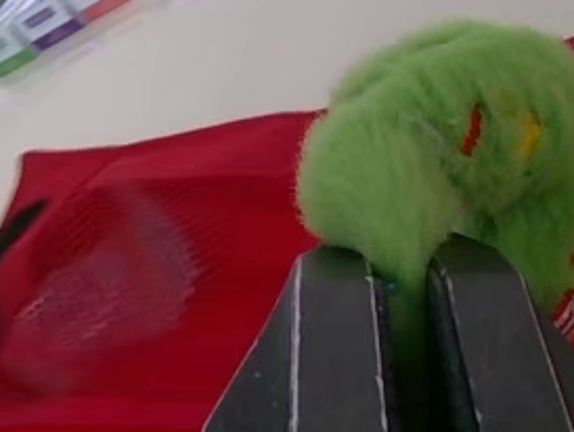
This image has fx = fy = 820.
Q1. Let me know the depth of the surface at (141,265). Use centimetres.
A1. 24.3 centimetres.

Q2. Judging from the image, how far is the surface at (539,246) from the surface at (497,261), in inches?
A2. 0.8 inches.

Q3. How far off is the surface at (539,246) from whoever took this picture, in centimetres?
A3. 10.4 centimetres.

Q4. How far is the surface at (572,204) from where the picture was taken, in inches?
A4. 4.1 inches.

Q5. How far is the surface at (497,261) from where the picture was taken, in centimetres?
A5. 8.5 centimetres.

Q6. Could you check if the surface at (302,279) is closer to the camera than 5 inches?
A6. Yes.

